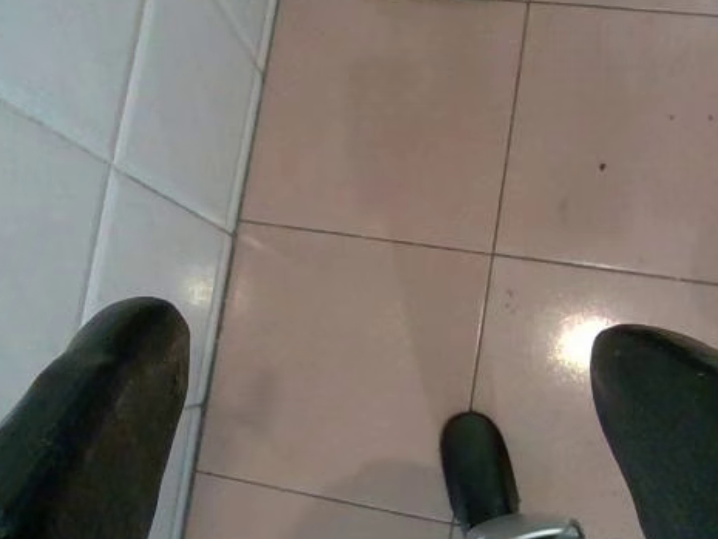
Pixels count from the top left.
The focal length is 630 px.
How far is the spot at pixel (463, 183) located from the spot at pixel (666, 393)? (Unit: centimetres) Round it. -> About 63 centimeters apart.
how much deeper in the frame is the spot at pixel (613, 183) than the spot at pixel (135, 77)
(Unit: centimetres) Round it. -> About 23 centimeters.
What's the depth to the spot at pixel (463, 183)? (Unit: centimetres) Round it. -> 70 centimeters from the camera.
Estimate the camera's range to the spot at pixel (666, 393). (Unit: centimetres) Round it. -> The depth is 8 centimeters.
